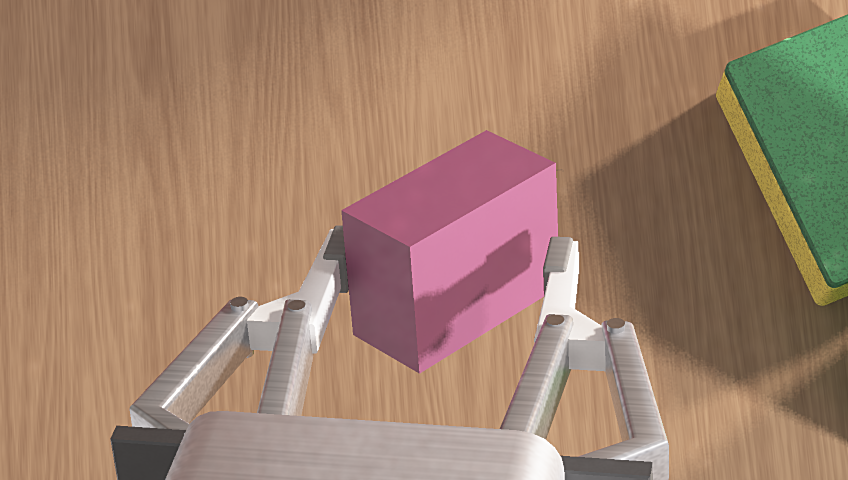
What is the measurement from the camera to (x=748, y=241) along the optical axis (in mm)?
961

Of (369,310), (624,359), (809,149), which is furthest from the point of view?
(809,149)

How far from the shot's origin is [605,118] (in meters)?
0.975

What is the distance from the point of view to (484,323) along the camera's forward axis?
2.030 feet

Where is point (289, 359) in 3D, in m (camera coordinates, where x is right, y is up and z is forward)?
(-0.033, -0.029, 0.569)

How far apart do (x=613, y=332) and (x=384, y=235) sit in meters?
0.064

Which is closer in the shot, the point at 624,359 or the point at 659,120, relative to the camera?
the point at 624,359

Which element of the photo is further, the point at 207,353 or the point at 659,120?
the point at 659,120

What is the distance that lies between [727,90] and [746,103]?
0.67 inches

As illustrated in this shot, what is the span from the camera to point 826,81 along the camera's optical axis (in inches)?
37.10

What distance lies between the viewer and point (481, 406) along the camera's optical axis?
0.941 metres

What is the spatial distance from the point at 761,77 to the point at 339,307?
19.5 centimetres

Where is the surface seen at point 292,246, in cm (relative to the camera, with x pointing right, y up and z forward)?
(-5.4, -0.3, 95.9)

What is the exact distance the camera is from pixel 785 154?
36.77 inches

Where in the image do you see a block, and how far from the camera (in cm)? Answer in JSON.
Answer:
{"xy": [450, 249], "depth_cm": 59.7}

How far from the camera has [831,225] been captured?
3.037ft

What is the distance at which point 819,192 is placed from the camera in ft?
3.050

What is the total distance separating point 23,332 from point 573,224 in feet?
0.752
